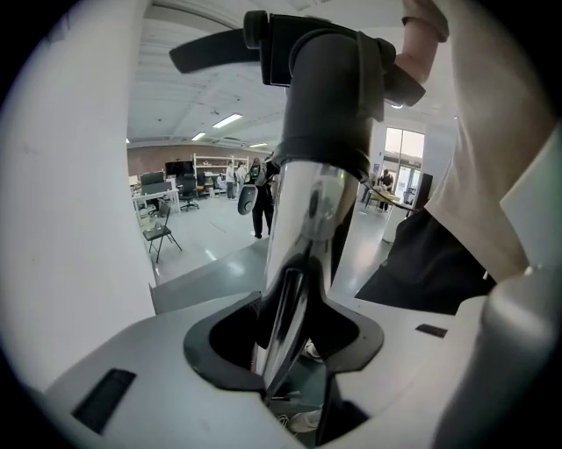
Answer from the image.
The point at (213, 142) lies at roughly 4.53 m from the camera.
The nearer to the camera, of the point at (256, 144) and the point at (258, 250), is the point at (258, 250).
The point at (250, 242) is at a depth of 2.46 m.
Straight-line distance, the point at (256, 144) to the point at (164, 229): 4.76 m.
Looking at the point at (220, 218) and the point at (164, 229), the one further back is the point at (220, 218).
